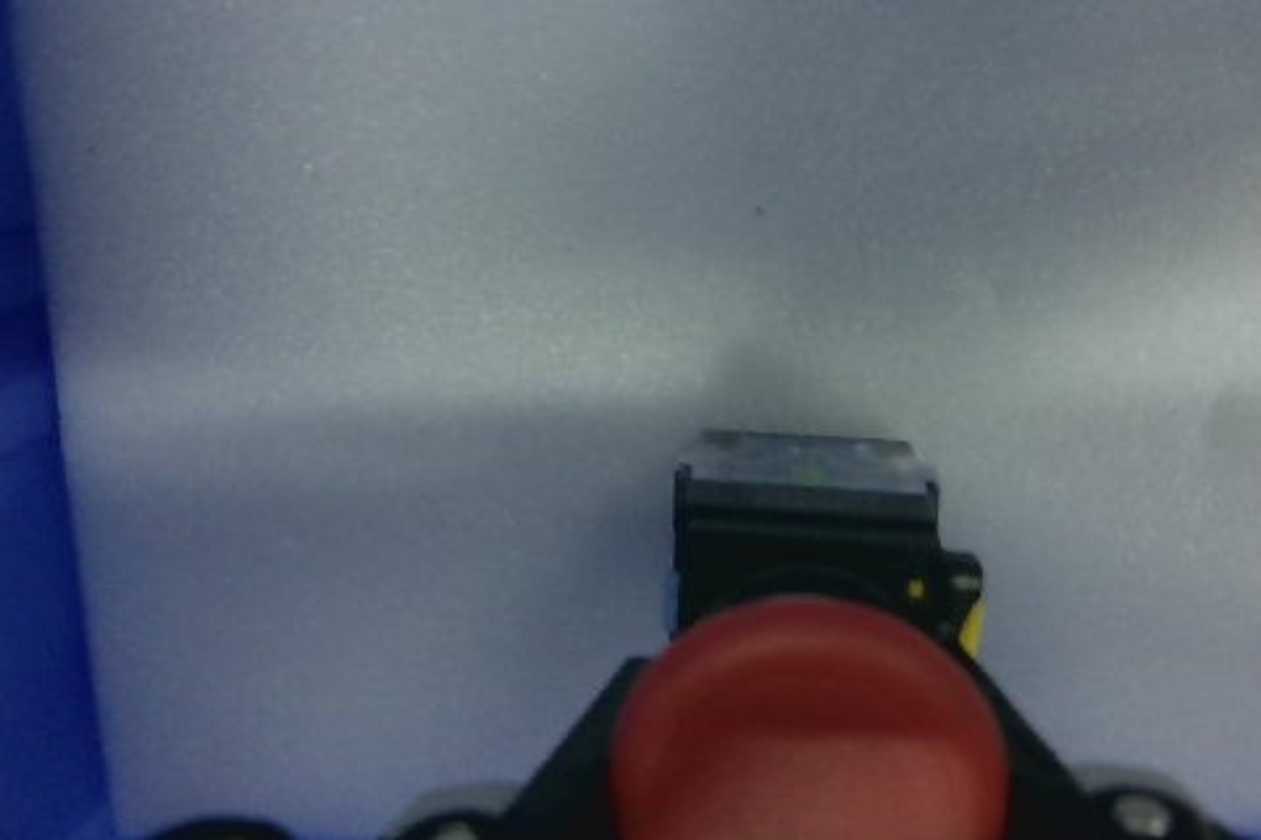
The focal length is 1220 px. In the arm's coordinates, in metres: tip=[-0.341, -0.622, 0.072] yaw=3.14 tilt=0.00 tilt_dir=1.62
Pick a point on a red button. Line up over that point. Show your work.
Red button: at (813, 759)
Going straight down, the gripper lands at: (788, 712)
Error right in the picture: about 0.000 m
Error up in the picture: about 0.014 m, ignoring height (the point only appears below the landing spot because of the viewpoint)
Picture right, in the arm's axes = (cos(yaw), sin(yaw)) = (cos(3.14), sin(3.14)) = (-1.000, 0.002)
Picture up, in the arm's axes = (-sin(yaw), cos(yaw)) = (-0.002, -1.000)
Move = error right * picture right + error up * picture up = 0.000 * (-1.000, 0.002) + 0.014 * (-0.002, -1.000) = (0.000, -0.014) m
Goal = tip + move = (-0.341, -0.622) + (0.000, -0.014) = (-0.341, -0.636) m
Length of the move = sqrt(0.000^2 + (-0.014)^2) = 0.014 m
Lined up before moving (within 0.02 m)? 0.014 < 0.02, so yes
